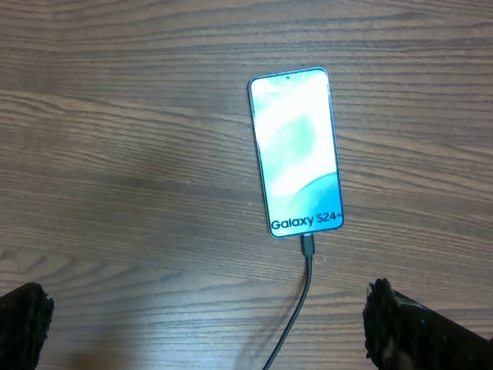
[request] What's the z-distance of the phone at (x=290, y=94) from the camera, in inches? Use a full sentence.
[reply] Along the camera's viewing axis, the phone at (x=290, y=94) is 12.6 in out.
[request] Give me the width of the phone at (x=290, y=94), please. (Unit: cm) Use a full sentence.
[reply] Width-wise, the phone at (x=290, y=94) comes in at 7.5 cm.
